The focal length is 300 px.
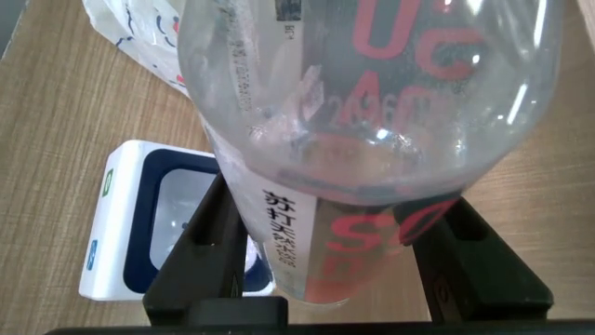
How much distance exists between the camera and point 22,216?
0.612 ft

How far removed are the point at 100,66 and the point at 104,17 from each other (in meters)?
0.040

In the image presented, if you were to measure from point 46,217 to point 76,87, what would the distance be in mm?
91

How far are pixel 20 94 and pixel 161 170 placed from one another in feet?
0.319

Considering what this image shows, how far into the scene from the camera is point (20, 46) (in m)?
0.199

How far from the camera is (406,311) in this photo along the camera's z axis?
0.351 metres

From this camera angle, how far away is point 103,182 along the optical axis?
0.688 feet

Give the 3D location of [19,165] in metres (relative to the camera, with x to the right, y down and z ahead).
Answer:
(-0.174, -0.002, 0.188)

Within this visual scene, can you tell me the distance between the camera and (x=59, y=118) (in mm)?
203

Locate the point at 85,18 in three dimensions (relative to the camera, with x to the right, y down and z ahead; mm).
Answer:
(-158, -112, 224)

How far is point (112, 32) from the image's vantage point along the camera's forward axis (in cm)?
22.9

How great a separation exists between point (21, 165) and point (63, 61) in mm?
76

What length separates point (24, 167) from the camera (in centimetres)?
18.9

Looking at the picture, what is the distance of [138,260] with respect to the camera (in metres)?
0.198

